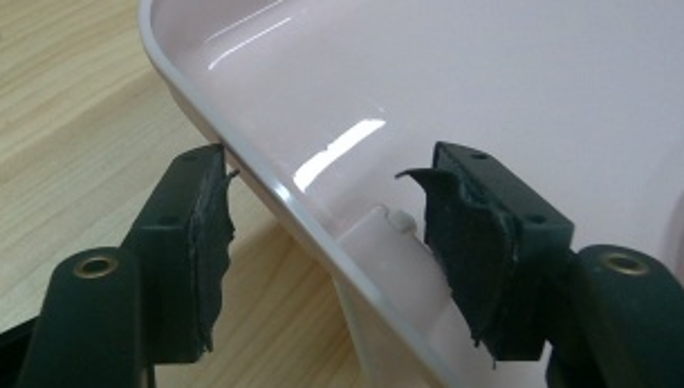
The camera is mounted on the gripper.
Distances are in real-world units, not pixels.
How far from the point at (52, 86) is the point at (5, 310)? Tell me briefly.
Around 4 inches, point to point.
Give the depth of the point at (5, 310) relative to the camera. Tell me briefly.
Roughly 7 inches.
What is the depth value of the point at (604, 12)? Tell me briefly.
Looks like 8 inches.
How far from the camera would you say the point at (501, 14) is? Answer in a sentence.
The camera is 8 inches from the point at (501, 14).
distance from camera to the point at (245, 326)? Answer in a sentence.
I'd estimate 7 inches.
